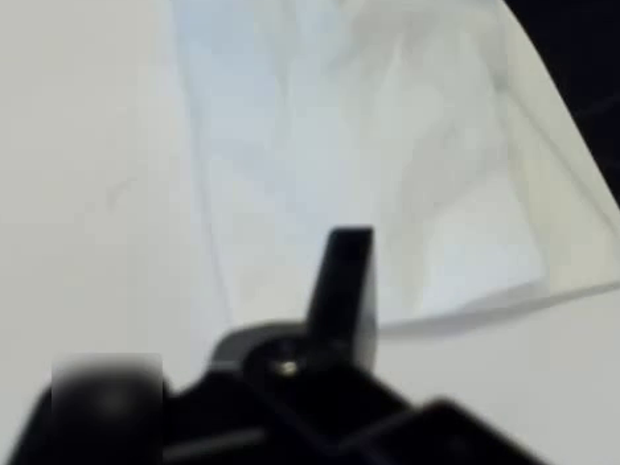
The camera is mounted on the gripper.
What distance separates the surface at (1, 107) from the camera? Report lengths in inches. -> 11.0
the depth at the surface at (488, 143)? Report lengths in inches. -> 11.2
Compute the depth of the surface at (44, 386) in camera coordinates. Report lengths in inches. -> 10.8
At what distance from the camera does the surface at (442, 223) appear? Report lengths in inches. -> 11.1
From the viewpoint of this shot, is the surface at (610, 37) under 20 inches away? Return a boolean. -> False
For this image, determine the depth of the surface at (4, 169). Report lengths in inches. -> 10.9
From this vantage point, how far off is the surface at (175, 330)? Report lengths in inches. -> 10.9
